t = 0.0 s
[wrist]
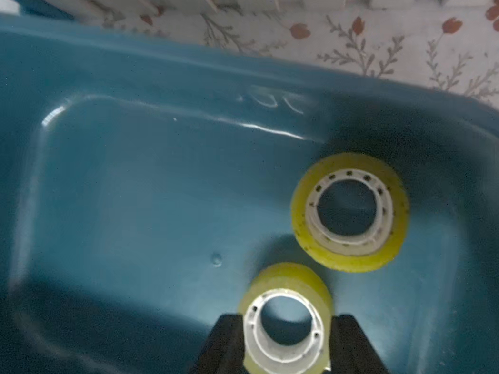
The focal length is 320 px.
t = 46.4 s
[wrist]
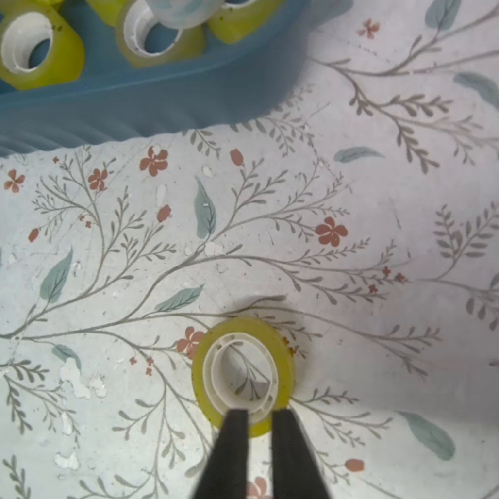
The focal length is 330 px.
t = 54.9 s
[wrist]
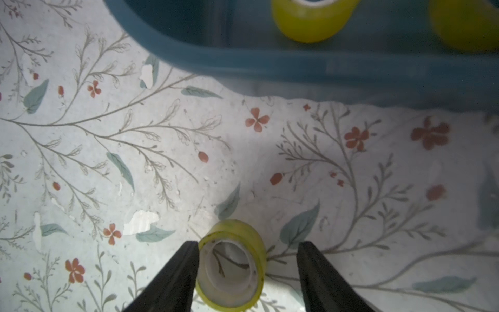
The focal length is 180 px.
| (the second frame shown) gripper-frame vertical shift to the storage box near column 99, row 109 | Up 7.4 centimetres |
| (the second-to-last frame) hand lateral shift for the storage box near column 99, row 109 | Left 6.8 centimetres |
